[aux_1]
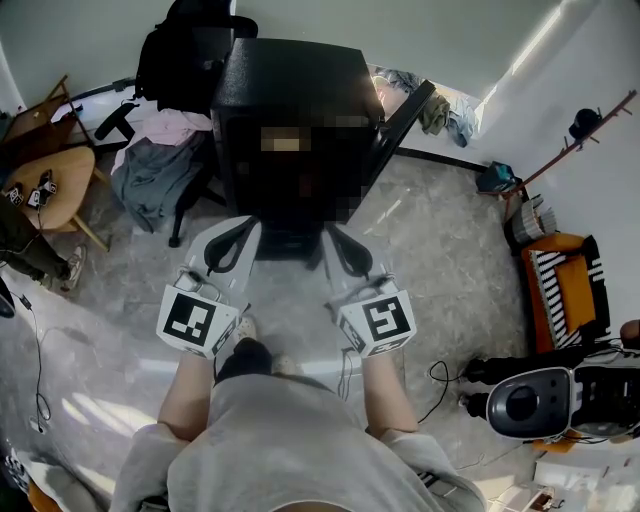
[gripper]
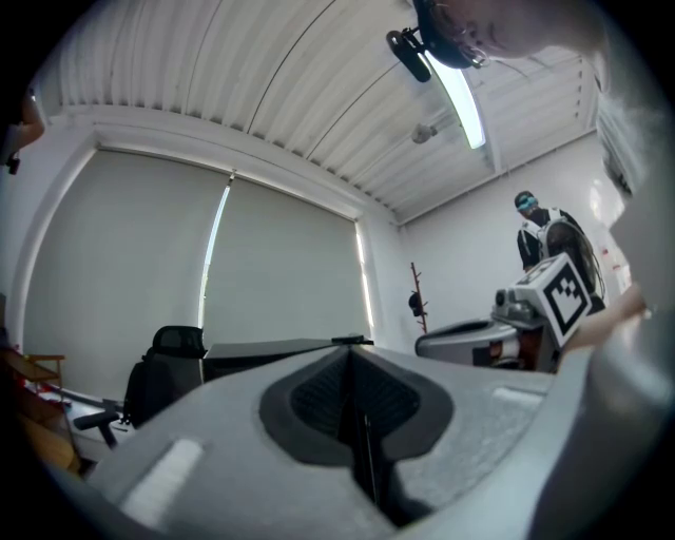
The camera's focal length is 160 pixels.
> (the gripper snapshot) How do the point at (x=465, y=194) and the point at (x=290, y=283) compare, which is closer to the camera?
point at (x=290, y=283)
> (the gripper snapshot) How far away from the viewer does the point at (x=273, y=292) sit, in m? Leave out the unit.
1.30
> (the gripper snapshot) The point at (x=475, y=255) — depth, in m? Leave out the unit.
1.99
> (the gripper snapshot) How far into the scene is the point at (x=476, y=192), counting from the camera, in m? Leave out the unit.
1.99
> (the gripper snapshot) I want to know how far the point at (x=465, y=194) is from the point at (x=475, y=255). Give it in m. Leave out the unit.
1.05
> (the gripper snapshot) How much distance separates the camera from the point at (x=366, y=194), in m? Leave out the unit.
2.26
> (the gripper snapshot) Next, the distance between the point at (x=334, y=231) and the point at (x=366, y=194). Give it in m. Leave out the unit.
0.83
